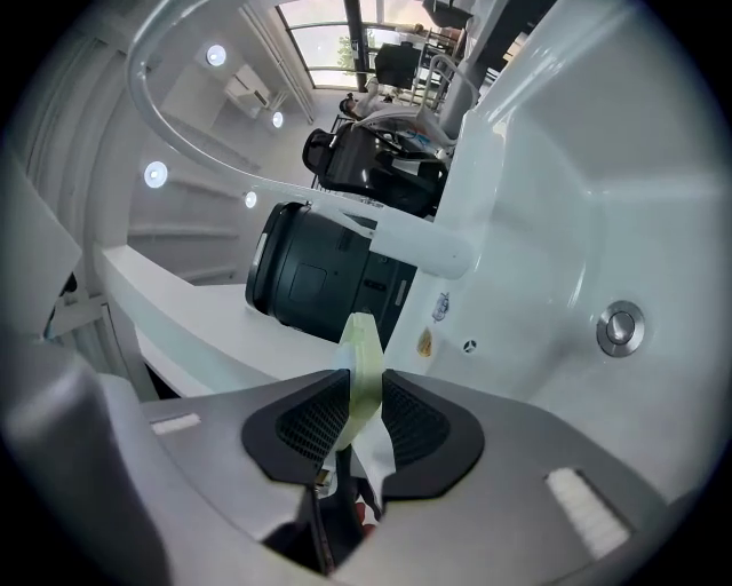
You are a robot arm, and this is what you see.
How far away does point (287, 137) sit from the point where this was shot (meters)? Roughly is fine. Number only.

4.17

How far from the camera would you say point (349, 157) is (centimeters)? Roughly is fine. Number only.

82

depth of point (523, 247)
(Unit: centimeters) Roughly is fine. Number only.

15

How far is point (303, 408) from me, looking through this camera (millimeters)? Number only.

66

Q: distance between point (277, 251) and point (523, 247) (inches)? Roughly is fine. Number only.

29

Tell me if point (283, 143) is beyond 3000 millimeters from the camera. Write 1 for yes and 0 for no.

1

